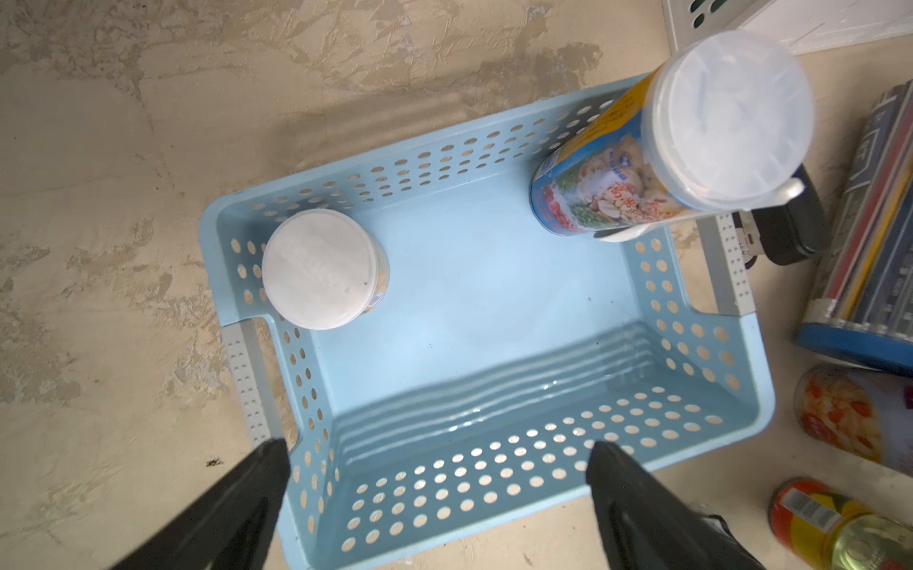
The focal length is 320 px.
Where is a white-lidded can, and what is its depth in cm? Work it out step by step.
Pixel: (325, 260)
Edge pixels: (269, 298), (374, 238)
Size in the image = √((374 - 269)² + (298 - 238)²) = 121 px
Actual size ≈ 6.6 cm
Distance = focal length · actual size / size in the image = 320 · 6.6 / 121 = 17.5 cm
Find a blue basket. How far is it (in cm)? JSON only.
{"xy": [534, 343], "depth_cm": 26.3}
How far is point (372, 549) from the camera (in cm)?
18.5
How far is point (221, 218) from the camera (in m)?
0.175
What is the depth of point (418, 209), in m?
0.256
